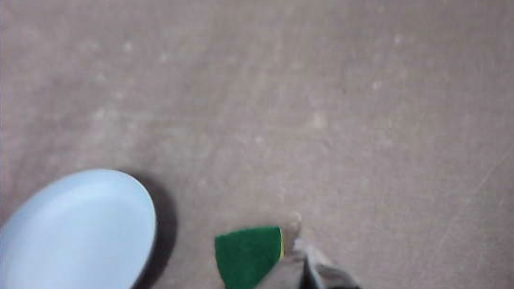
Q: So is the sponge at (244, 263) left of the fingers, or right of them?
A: Left!
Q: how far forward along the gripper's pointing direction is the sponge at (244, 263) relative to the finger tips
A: About 8.7 inches along the axis.
